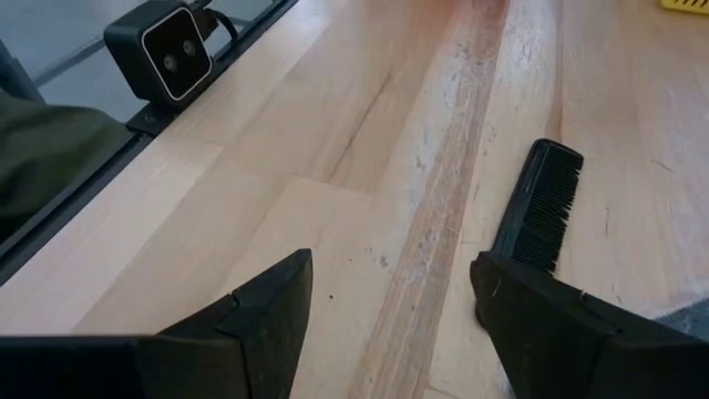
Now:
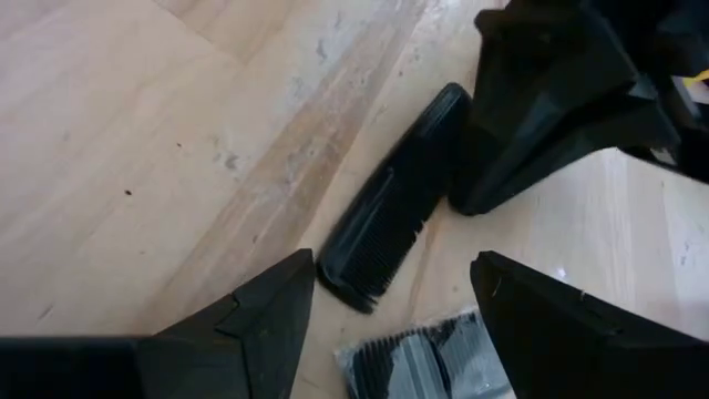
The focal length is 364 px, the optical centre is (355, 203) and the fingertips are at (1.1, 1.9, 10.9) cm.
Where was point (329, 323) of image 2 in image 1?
[485, 358]
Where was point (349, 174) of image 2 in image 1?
[468, 244]
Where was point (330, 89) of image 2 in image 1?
[434, 187]
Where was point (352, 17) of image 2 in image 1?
[435, 130]
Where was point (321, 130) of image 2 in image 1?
[436, 219]
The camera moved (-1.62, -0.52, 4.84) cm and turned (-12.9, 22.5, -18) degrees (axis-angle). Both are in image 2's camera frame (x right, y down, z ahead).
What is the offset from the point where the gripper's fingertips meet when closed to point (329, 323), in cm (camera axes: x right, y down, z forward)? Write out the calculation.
In image 1: (485, 358)
Lens distortion: small
Corrected for the turn = (485, 358) rotated by (12.9, -22.5, 18) degrees = (299, 272)
Parallax in y = 272 - 323 = -51 px
Pixels from centre = 272 - 203 = 69 px
Depth = (focal length * move down - pixels from centre * move ahead) / parallax = (364 * (-0.52) - 69 * 4.84) / (-51) = (-189.28 - 333.96) / (-51) = -523.24 / (-51) = 10.3 cm
Right of the camera = (x - centre x) * depth / focal length = (329 - 355) * 10.3 / 364 = -0.7 cm
Down from the camera = (y - centre y) * depth / focal length = (323 - 203) * 10.3 / 364 = 3.4 cm
Offset = (right, down, depth) - fingertips = (-0.7, 3.4, 10.3) - (1.1, 1.9, 10.9) = (-1.8, 1.5, -0.6) cm
Would closing now pinch that exact spot? maybe
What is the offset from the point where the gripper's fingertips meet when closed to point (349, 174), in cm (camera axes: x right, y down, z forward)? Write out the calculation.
In image 1: (468, 244)
Lens distortion: small
Corrected for the turn = (468, 244) rotated by (12.9, -22.5, 18) degrees = (318, 171)
Parallax in x = 318 - 349 = -31 px
Pixels from centre = 318 - 355 = -37 px
Depth = (focal length * move right - pixels from centre * move ahead) / parallax = (364 * (-1.62) - (-37) * 4.84) / (-31) = (-589.68 - (-179.08)) / (-31) = -410.6 / (-31) = 13.2 cm
Right of the camera = (x - centre x) * depth / focal length = (349 - 355) * 13.2 / 364 = -0.2 cm
Down from the camera = (y - centre y) * depth / focal length = (174 - 203) * 13.2 / 364 = -1.1 cm
Offset = (right, down, depth) - fingertips = (-0.2, -1.1, 13.2) - (1.1, 1.9, 10.9) = (-1.3, -3.0, 2.3) cm
Would closing now pinch that exact spot? no
